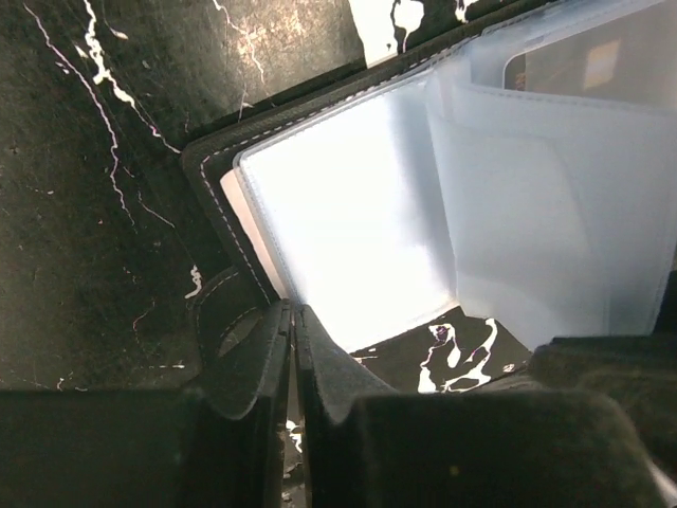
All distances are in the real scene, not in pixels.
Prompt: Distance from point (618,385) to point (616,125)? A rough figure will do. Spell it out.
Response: five centimetres

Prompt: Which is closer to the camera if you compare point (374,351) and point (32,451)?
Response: point (32,451)

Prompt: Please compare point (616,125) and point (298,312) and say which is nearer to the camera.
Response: point (616,125)

